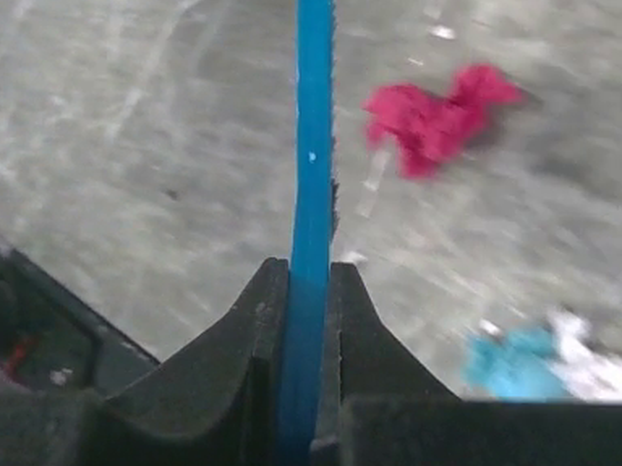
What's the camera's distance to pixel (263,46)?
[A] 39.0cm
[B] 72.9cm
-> [A]
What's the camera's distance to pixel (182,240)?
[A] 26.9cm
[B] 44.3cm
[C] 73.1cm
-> [B]
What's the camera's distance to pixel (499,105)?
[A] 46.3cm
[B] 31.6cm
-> [B]
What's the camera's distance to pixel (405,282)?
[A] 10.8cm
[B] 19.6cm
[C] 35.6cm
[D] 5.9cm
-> [C]
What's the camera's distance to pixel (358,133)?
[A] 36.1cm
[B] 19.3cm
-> [A]
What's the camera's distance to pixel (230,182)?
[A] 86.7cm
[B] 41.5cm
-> [B]
